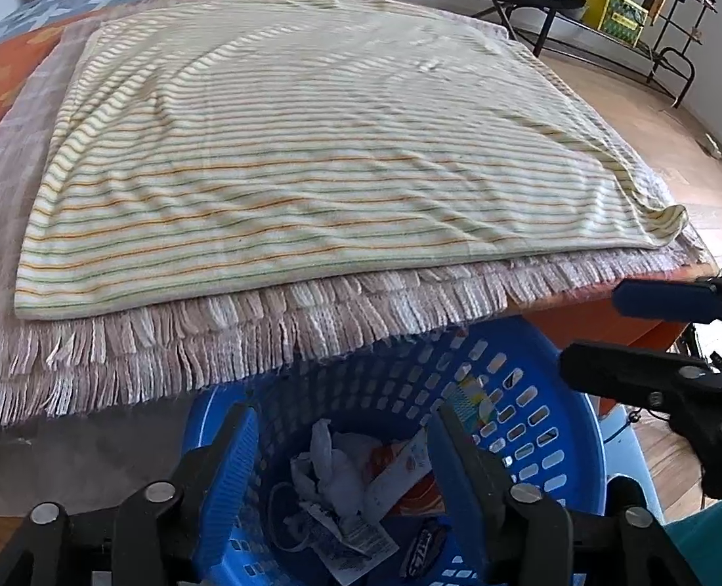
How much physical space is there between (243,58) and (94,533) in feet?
1.15

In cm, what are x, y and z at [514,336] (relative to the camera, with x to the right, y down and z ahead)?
(10.9, 3.0, 27.2)

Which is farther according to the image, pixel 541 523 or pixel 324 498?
pixel 324 498

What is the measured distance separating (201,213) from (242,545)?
0.20 m

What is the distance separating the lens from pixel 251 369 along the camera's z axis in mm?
163

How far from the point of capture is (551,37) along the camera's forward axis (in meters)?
1.85

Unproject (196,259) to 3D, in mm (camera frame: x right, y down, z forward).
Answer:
(-75, -16, 175)

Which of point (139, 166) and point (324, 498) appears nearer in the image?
point (139, 166)

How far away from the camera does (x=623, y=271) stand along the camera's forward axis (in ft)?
0.81

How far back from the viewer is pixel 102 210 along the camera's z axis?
18.0 cm

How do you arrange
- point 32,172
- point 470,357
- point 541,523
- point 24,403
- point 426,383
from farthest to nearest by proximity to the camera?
point 426,383 > point 470,357 > point 32,172 > point 24,403 > point 541,523

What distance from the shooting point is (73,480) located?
34.7 centimetres

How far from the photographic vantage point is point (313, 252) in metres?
0.19

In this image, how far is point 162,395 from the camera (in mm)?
150

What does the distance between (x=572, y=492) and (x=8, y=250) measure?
0.37 m

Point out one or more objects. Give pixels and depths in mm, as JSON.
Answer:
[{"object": "blue basket", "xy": [469, 350], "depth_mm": 306}, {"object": "fringed blanket", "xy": [140, 371], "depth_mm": 148}]

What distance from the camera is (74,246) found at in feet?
0.55

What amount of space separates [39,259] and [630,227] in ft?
1.31
